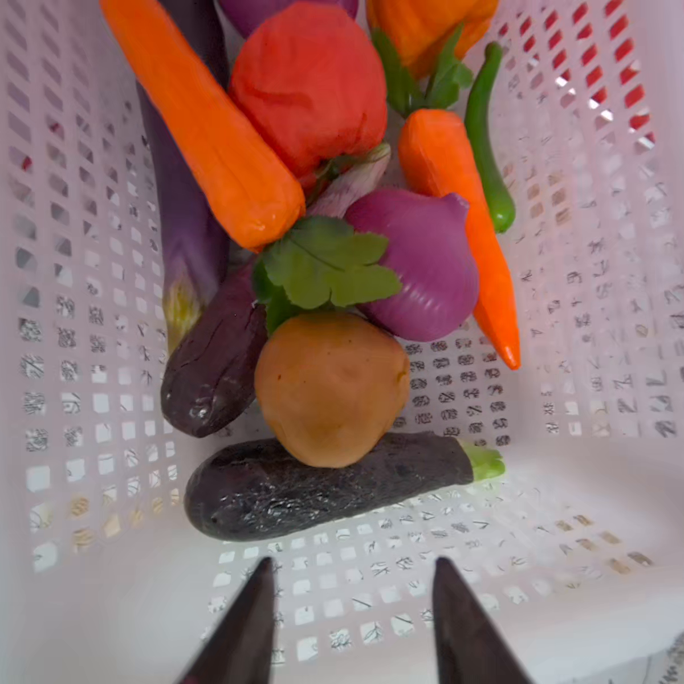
> On which side of the long carrot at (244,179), right or left as the camera sees it, should a brace go so it doesn't tip when the gripper pulls it sideways?
Options: right | left
right
> If the image were flipped only top to bottom, which side of the purple onion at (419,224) would the dark eggplant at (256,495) be on, left or right?
Options: right | left
left
> Measuring distance in pixels from the image's bottom edge, which of the dark eggplant or the long carrot is closer?
Options: the long carrot | the dark eggplant
the dark eggplant
> Starting at the dark eggplant in the picture, which horizontal direction leads away from the purple onion, left or right?
Options: left | right
left
> After giving the photo a quarter turn to the left, is the gripper above or below the long carrot?
Options: above | below
above
